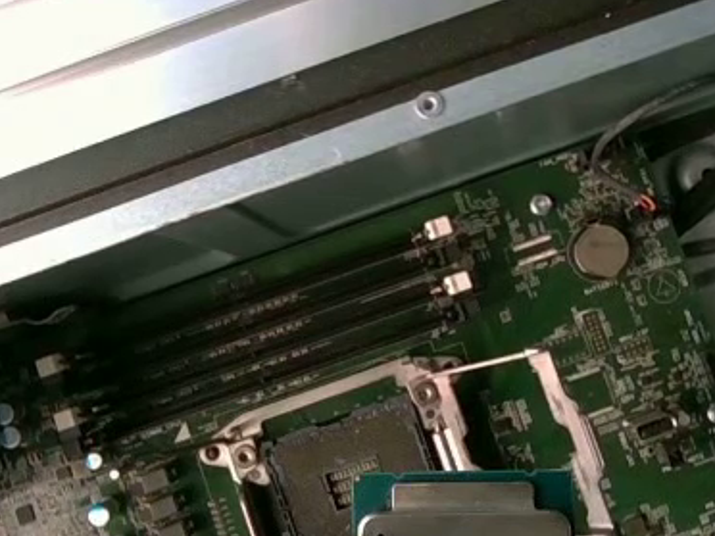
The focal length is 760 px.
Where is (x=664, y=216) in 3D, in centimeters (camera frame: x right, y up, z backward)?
(11.5, 1.9, -27.6)

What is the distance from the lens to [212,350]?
0.288 meters

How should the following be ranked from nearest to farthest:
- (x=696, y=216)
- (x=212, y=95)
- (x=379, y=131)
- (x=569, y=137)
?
(x=379, y=131) → (x=569, y=137) → (x=696, y=216) → (x=212, y=95)

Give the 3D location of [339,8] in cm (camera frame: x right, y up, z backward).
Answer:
(-0.7, 10.4, -30.3)

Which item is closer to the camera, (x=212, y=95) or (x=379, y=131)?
(x=379, y=131)

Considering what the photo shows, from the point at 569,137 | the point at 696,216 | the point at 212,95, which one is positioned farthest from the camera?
the point at 212,95

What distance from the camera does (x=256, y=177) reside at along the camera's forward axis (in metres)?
0.139

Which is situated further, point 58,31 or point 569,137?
point 58,31

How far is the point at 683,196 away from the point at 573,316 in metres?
0.066

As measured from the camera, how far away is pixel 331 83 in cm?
13.8

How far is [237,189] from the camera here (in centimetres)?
14.0

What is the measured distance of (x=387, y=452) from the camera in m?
0.279

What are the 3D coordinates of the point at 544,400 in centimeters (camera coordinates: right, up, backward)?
(6.9, -4.9, -27.7)

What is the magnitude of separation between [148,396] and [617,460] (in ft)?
0.575

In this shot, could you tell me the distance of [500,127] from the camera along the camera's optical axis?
20.8 cm

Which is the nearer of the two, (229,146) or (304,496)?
(229,146)

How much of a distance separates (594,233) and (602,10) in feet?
0.490

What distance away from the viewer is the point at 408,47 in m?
0.138

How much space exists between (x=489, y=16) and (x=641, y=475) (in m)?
0.200

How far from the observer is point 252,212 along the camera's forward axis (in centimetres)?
21.3

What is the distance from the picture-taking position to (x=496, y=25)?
0.446ft

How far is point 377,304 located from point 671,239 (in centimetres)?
11.2
